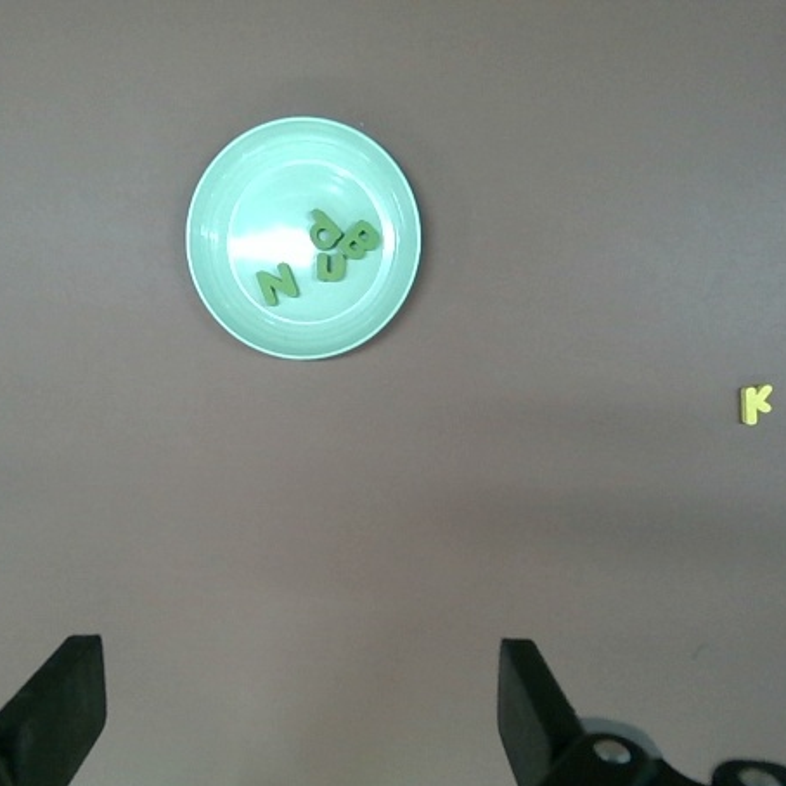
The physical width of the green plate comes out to 20 cm.
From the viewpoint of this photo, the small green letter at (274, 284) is 59 cm away.
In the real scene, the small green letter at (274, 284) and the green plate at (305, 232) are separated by 5 cm, point to point.
